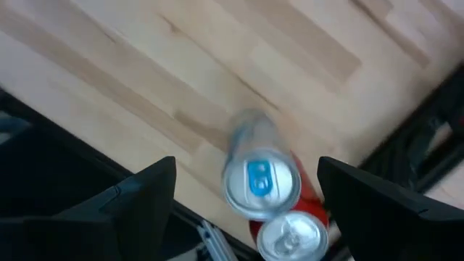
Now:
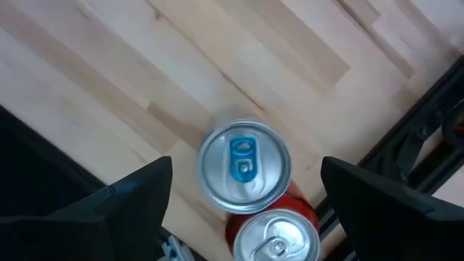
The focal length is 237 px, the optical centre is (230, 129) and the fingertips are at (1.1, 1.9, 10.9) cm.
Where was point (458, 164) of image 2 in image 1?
out of view
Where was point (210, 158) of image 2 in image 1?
[233, 178]
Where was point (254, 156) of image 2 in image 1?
[268, 175]
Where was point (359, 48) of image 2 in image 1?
[371, 42]
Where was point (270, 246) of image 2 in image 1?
[286, 239]
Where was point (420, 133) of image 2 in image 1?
[433, 124]
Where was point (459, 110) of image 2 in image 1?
out of view
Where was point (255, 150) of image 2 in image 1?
[269, 170]
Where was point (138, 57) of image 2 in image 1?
[160, 70]
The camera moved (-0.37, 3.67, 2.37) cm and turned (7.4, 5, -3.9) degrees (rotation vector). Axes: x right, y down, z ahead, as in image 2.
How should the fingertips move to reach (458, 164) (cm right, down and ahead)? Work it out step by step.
Match in image 1: out of view, so can't triangulate
Depth: about 24.7 cm
Right of the camera: about 24.1 cm
Down from the camera: about 3.7 cm
From the fingertips = (right, down, depth) - fingertips = (24.1, 3.7, 24.7) - (1.1, 1.9, 10.9) = (23.0, 1.8, 13.8) cm
Between the fingers? no
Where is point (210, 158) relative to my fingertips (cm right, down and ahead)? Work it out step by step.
Match in image 1: (233, 178)
Lens distortion: small
With the camera's turn undone = (233, 178) rotated by (-7.4, -5, 3.9) degrees = (207, 211)
Parallax in y = 211 - 158 = 53 px
Pixels from centre = 211 - 129 = 82 px
Depth = (focal length * move down - pixels from centre * move ahead) / parallax = (237 * 3.67 - 82 * 2.37) / 53 = (869.79 - 194.34) / 53 = 675.45 / 53 = 12.7 cm
Right of the camera = (x - centre x) * depth / focal length = (210 - 230) * 12.7 / 237 = -1.1 cm
Down from the camera = (y - centre y) * depth / focal length = (158 - 129) * 12.7 / 237 = 1.6 cm
From the fingertips = (right, down, depth) - fingertips = (-1.1, 1.6, 12.7) - (1.1, 1.9, 10.9) = (-2.2, -0.3, 1.8) cm
Between the fingers? no
